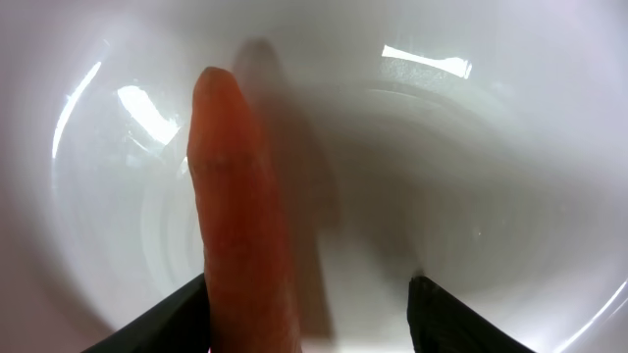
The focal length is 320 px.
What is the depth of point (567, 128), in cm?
7.1
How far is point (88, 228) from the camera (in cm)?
8.7
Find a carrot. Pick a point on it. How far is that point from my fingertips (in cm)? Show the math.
Where the fingertips would meet: pixel (311, 290), depth ~ 9.5 cm
Carrot: pixel (249, 277), depth ~ 7.2 cm
Forward = object depth - fingertip depth = 7.2 - 9.5 = -2.3 cm
Right of the fingertips ~ -1.4 cm
Down from the fingertips ~ -1.1 cm
Distance = sqrt(forward**2 + right**2 + down**2) = sqrt((-2.3)**2 + (-1.4)**2 + (-1.1)**2) = 2.9 cm
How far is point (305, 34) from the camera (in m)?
0.062
